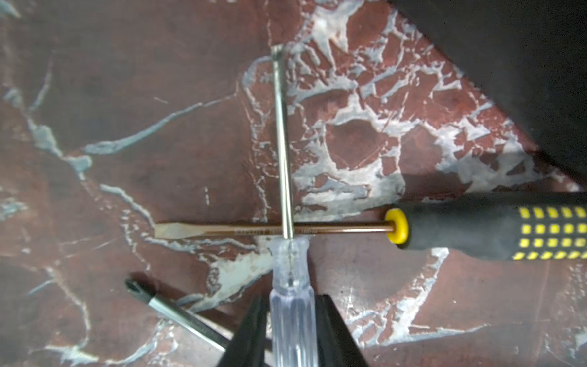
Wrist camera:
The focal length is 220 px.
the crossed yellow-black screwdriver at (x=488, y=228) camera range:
9 cm
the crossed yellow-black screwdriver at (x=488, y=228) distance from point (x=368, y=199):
4 cm
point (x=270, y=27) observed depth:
8 cm
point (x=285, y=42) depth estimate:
9 cm
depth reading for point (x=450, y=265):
11 cm
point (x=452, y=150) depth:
10 cm
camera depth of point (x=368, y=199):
10 cm
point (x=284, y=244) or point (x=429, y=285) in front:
Point (x=284, y=244)
